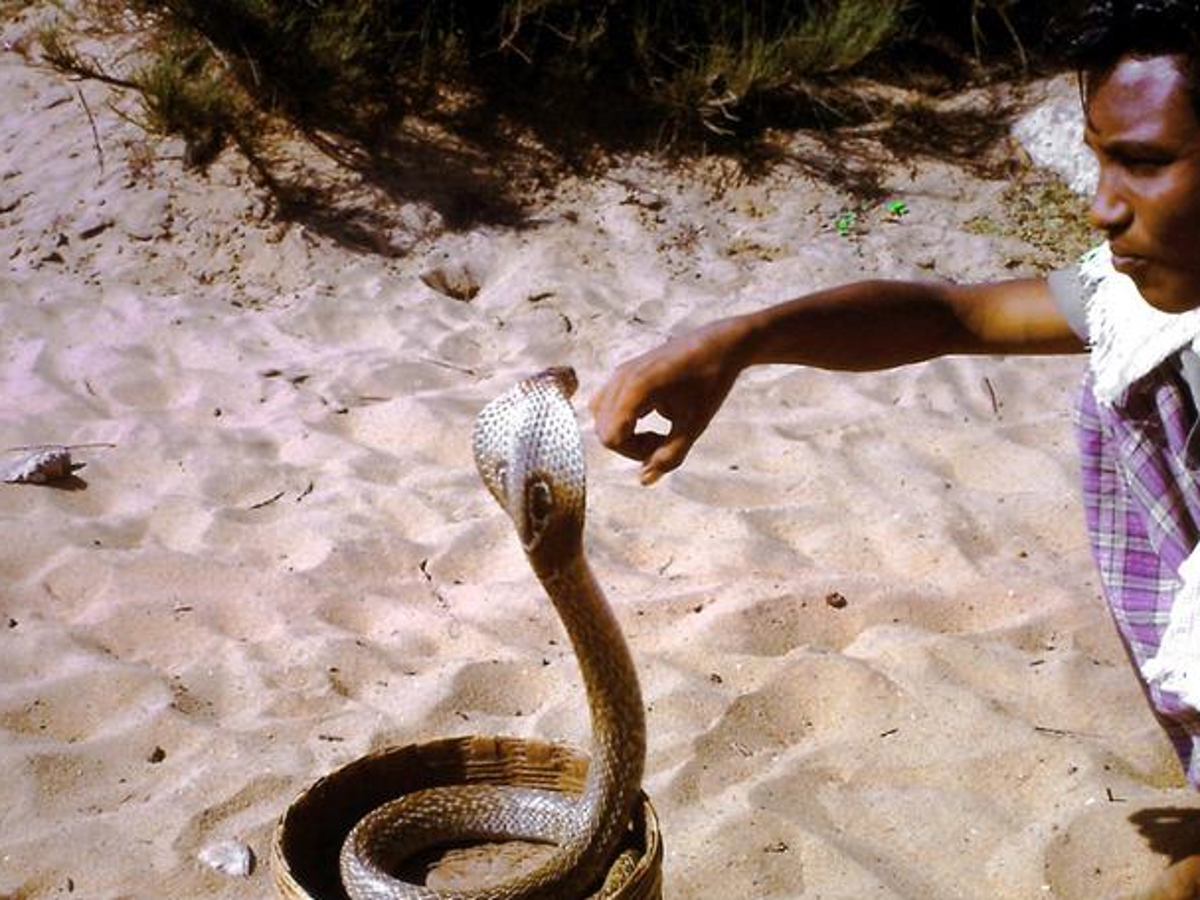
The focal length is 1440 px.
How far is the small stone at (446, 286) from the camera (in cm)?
522.7
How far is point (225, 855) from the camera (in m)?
2.627
